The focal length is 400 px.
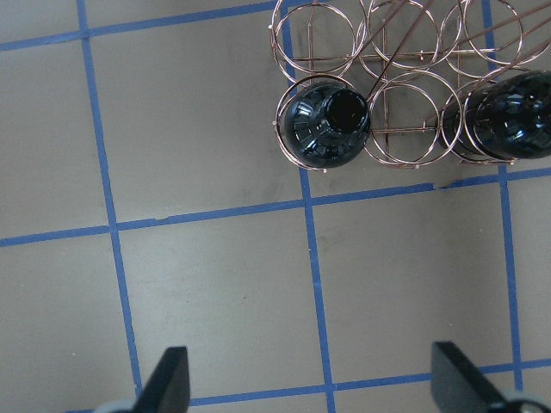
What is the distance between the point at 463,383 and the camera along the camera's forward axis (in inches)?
4.69

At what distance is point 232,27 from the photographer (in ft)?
1.56

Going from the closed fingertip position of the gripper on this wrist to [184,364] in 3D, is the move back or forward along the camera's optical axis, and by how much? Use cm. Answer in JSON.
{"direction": "back", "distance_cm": 2.1}

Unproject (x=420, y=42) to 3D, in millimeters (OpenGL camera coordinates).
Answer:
(165, 191, -469)

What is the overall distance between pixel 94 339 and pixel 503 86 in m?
0.54

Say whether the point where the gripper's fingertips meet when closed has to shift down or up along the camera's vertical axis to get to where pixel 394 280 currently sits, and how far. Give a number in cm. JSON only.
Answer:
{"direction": "down", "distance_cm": 3.6}

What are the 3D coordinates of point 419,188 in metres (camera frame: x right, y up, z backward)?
(0.169, 0.019, -0.483)

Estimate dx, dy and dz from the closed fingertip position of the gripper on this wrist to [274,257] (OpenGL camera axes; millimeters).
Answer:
(-19, -7, -336)

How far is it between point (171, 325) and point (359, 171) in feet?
1.00

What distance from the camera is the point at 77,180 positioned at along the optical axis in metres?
0.49

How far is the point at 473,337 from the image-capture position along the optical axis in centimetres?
49.7

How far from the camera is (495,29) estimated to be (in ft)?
1.52

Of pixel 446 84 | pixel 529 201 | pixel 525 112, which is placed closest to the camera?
pixel 525 112

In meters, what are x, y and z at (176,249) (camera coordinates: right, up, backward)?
(-0.130, -0.057, -0.498)

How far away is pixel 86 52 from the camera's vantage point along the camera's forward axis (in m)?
0.48

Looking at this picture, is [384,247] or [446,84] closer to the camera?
[446,84]

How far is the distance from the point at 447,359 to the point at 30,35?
56.4 cm

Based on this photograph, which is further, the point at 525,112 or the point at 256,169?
the point at 256,169

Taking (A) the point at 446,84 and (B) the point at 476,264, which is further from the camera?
(B) the point at 476,264

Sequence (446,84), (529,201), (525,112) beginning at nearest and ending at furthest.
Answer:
(525,112)
(446,84)
(529,201)

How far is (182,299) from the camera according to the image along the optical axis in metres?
0.50

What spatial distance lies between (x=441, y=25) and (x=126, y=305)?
1.687 feet

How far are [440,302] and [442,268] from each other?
44 millimetres

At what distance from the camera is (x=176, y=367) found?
0.421ft

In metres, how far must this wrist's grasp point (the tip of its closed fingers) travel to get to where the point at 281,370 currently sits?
0.38

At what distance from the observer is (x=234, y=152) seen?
48.7 centimetres

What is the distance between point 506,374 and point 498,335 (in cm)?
5.2
